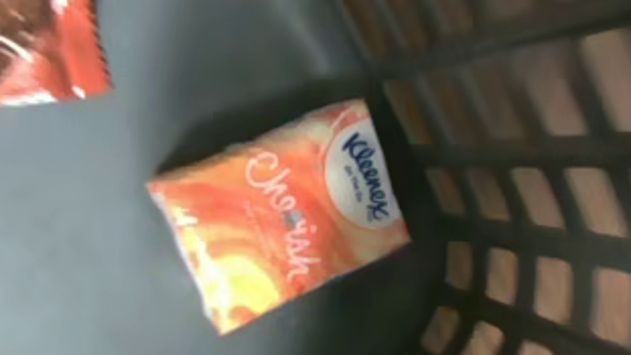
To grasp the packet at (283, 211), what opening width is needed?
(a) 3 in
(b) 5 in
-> a
